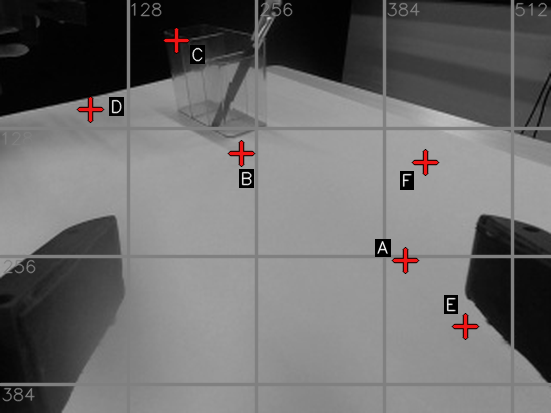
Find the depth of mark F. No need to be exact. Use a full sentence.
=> From where the picture was taken, mark F is about 371 millimeters away.
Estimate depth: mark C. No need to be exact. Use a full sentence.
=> Along the camera's viewing axis, mark C is 428 millimeters out.
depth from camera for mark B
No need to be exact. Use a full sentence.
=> The z-distance from the camera to mark B is 397 millimeters.
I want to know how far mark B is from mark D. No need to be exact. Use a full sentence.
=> The segment joining mark B and mark D has a length of 279 millimeters.
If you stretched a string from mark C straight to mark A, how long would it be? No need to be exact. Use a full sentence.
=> In the real scene, mark C and mark A are separated by 350 millimeters, point to point.
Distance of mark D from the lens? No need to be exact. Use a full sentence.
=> By my estimate, mark D is 527 millimeters from the camera.
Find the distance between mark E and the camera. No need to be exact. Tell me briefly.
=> Measured from the camera, mark E is 214 millimeters away.
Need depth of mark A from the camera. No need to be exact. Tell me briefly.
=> The scene depth at mark A is 260 millimeters.
